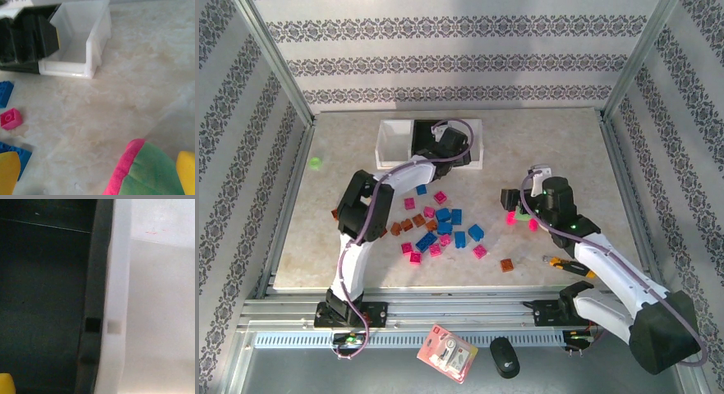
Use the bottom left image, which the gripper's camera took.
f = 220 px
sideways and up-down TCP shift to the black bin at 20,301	left: 7.8 centimeters, up: 0.1 centimeters
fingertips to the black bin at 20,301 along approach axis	8.9 centimeters
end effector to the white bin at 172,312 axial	10.1 centimeters
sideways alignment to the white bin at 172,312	right: 5.0 centimeters
